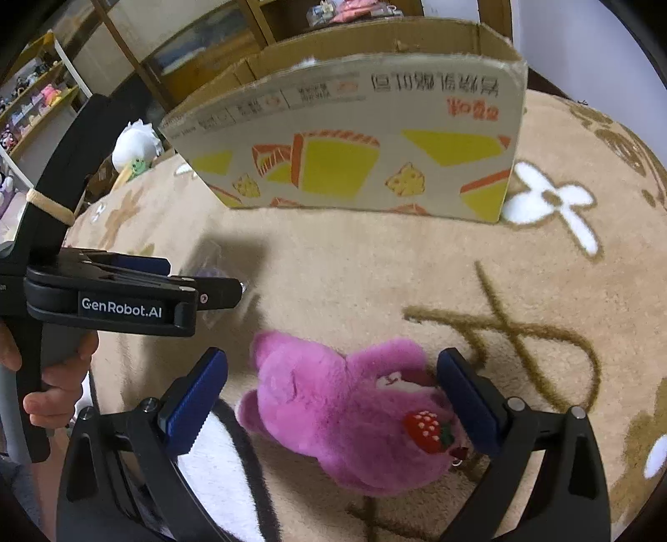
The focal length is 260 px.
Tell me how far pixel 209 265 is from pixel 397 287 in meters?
0.159

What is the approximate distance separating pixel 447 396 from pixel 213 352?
0.101 metres

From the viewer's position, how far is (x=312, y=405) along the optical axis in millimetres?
91

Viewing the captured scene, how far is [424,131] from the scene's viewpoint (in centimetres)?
10.5

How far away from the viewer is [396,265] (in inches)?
6.10

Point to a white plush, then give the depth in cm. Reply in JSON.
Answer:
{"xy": [136, 144], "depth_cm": 68.9}

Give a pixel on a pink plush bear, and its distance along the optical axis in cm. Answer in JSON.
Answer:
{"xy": [354, 412], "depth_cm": 8.5}

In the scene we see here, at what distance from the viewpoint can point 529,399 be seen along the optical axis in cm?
9.1

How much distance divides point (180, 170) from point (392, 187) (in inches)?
14.20

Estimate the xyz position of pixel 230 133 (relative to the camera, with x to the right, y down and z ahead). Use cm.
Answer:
(-6.6, -9.3, 13.9)

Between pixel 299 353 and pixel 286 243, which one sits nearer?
pixel 299 353

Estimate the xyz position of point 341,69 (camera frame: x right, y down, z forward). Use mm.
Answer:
(4, -91, 86)

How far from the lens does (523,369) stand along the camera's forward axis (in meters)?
0.100

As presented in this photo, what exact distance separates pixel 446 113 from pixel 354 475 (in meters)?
0.164

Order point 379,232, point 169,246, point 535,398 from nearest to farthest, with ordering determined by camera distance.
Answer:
point 535,398, point 379,232, point 169,246

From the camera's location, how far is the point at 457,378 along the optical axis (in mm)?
86

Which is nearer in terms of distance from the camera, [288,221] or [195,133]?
[195,133]

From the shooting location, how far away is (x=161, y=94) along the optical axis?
918mm

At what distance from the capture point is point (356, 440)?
76 millimetres

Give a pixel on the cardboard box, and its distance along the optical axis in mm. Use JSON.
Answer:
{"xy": [358, 138], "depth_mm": 123}
